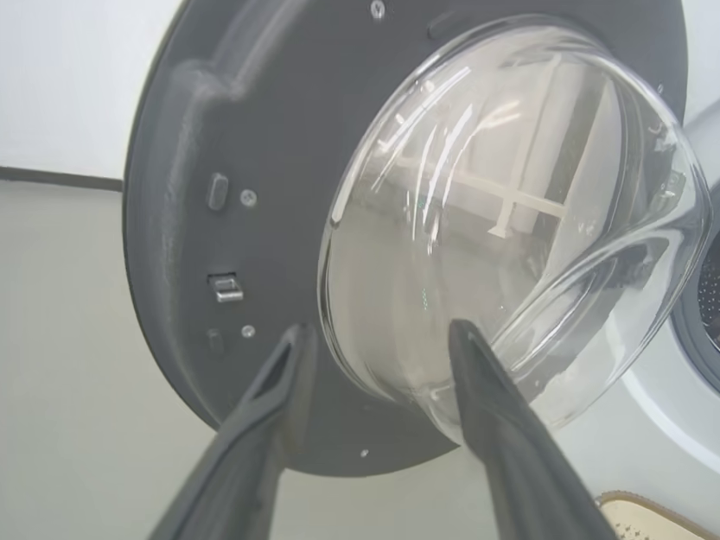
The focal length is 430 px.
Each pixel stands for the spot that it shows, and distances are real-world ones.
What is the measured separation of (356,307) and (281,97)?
0.356 ft

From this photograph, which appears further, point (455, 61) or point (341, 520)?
point (341, 520)

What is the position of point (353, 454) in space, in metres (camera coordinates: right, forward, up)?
(-0.003, 0.285, -0.122)

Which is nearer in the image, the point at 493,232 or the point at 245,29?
the point at 245,29

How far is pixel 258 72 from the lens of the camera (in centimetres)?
16.4

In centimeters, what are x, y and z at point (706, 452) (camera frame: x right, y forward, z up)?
(41.0, 46.4, -21.7)

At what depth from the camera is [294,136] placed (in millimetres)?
181

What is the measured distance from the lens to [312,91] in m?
0.175

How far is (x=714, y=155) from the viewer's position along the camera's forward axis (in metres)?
0.382

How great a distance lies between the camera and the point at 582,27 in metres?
0.220

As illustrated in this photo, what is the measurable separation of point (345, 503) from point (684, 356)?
1.562 feet

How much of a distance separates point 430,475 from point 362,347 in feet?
1.698

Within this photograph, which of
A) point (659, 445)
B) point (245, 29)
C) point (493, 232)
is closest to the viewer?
point (245, 29)

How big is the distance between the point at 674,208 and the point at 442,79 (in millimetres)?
176

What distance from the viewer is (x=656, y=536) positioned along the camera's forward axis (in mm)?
495

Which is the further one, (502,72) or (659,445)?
(659,445)

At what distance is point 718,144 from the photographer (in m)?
0.377

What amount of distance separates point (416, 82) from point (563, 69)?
0.079m

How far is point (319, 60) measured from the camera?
170mm

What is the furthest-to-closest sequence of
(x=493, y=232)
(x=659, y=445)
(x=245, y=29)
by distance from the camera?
(x=659, y=445) > (x=493, y=232) > (x=245, y=29)

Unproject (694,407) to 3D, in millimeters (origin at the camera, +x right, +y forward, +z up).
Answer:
(394, 465, -163)

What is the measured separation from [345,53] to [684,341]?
1.631 ft

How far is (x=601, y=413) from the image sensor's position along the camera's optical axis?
1.722ft
